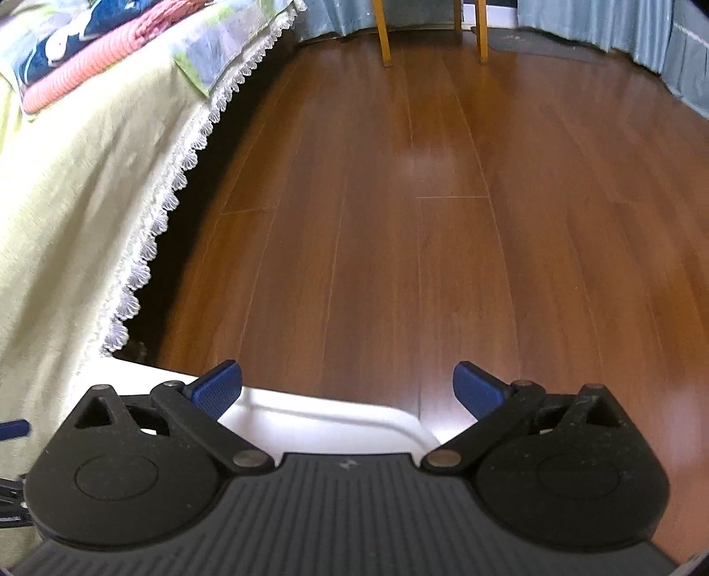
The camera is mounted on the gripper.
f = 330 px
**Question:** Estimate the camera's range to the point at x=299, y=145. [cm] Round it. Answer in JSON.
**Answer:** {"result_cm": 80}

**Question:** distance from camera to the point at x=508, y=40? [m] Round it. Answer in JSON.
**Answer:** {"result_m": 1.01}

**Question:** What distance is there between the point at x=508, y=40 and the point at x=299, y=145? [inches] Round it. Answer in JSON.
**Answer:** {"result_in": 44}

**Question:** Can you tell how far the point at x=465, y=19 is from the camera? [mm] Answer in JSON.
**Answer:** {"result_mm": 1076}

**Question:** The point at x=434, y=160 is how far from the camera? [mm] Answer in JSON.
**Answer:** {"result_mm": 665}

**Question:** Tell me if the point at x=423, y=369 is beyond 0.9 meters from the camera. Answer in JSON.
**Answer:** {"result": false}

